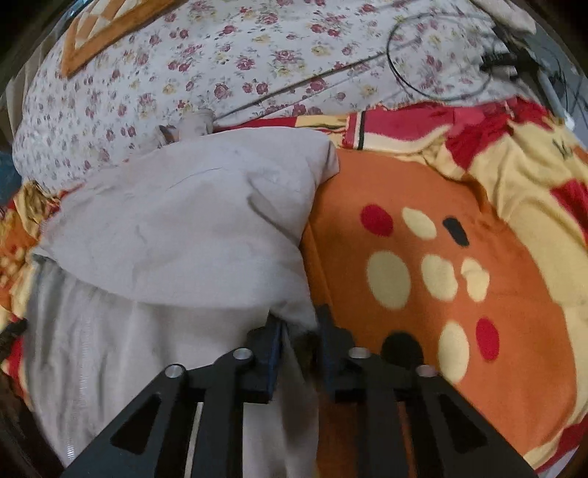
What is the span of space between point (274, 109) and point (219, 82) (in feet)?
0.34

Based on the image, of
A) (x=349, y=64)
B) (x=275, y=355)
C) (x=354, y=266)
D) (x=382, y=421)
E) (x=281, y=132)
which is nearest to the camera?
(x=382, y=421)

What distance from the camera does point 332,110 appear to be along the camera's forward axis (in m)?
0.30

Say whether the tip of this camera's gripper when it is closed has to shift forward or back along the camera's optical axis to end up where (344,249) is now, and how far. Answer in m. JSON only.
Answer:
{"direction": "forward", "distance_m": 0.026}

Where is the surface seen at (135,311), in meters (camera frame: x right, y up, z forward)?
(-0.109, -0.040, 0.120)

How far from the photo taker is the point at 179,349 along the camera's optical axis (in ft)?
0.37

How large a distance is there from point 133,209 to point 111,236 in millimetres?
31

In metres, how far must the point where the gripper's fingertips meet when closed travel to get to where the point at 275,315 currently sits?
0.03

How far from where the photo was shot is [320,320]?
100 millimetres

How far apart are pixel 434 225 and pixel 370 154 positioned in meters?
0.12

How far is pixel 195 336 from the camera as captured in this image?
113 mm

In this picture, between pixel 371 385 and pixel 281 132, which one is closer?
pixel 371 385

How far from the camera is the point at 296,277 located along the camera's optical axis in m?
0.12

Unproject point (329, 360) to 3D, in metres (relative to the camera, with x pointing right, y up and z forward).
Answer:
(0.011, -0.039, 0.075)

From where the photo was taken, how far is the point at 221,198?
0.428 ft

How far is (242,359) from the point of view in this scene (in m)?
0.07

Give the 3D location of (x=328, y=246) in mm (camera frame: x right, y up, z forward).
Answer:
(22, 3, 158)

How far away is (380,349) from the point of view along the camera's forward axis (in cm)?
11.4

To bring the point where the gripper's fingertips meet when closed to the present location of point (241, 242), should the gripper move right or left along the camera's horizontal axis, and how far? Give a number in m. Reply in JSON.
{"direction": "left", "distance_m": 0.031}

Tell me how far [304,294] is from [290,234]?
0.139ft

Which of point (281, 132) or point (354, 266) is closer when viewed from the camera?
point (354, 266)

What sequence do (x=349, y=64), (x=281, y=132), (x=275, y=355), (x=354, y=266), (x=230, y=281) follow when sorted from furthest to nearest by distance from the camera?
(x=349, y=64) > (x=281, y=132) > (x=354, y=266) > (x=230, y=281) > (x=275, y=355)

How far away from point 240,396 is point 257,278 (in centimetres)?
5.8

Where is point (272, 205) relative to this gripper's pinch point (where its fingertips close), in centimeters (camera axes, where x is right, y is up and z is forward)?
(-1.7, 6.5, 0.8)

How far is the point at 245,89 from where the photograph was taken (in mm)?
280

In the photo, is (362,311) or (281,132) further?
(281,132)

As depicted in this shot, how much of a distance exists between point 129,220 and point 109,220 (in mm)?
46
